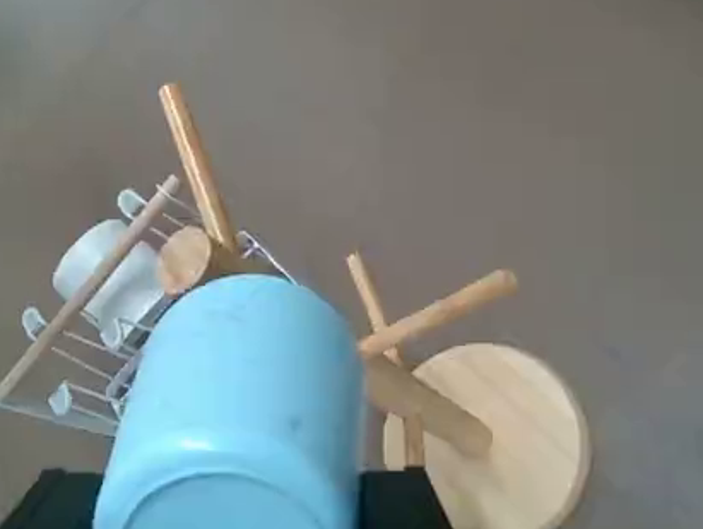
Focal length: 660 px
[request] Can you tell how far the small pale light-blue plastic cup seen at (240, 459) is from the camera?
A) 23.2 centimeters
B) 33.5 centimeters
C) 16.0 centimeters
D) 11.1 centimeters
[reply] D
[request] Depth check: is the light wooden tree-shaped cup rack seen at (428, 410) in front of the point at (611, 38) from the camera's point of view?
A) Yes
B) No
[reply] A
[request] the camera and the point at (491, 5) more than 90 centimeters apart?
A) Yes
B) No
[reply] B
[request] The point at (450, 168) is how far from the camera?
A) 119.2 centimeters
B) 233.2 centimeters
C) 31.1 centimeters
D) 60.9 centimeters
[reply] D
